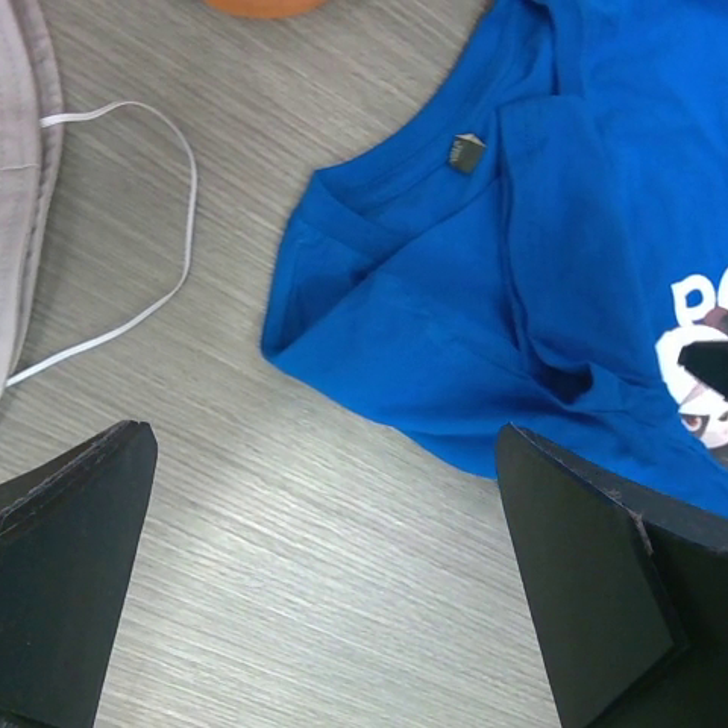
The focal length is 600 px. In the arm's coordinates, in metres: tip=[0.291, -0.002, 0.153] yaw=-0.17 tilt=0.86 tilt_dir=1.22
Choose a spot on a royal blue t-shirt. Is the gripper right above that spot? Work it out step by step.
Royal blue t-shirt: at (634, 219)
Spot straight below the gripper: (267, 394)
Error right in the picture ≈ 0.194 m
Error up in the picture ≈ 0.091 m
Picture right, in the arm's axes = (cos(yaw), sin(yaw)) = (cos(-0.17), sin(-0.17)) = (0.986, -0.169)
Picture up, in the arm's axes = (-sin(yaw), cos(yaw)) = (0.169, 0.986)
Move = error right * picture right + error up * picture up = 0.194 * (0.986, -0.169) + 0.091 * (0.169, 0.986) = (0.207, 0.057) m
Target = tip + move = (0.291, -0.002) + (0.207, 0.057) = (0.498, 0.055) m
Length of the move = sqrt(0.207^2 + 0.057^2) = 0.215 m
Lined up (within 0.02 m)? 0.215 >= 0.02, so no
